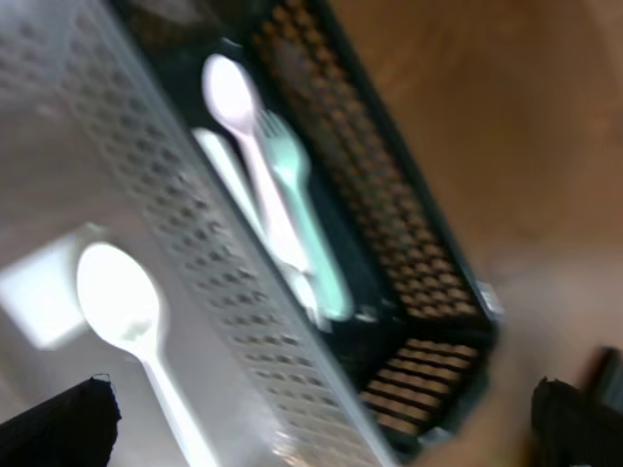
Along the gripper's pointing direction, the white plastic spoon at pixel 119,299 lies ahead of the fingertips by 140 mm.
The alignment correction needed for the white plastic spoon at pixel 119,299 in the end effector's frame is 112 mm to the left and 64 mm down.
